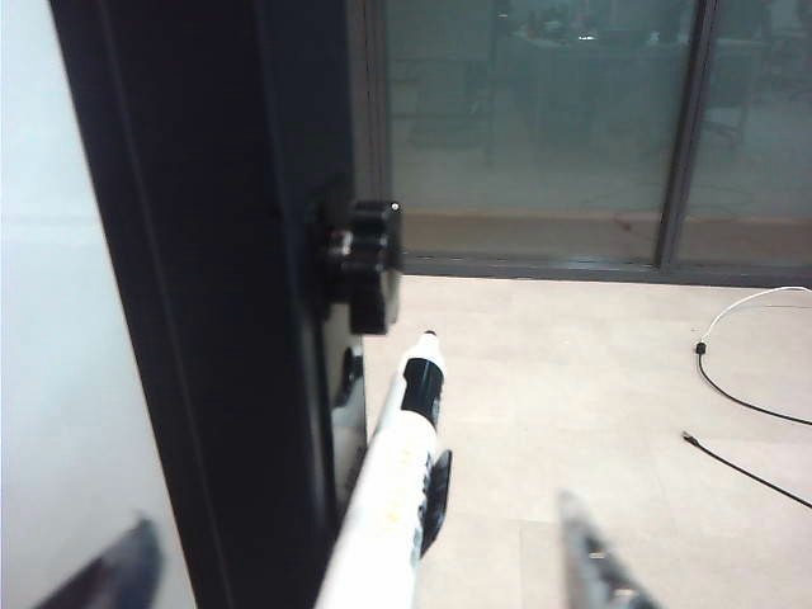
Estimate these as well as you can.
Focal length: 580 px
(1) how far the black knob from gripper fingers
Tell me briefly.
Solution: Around 4.5 cm to the black knob.
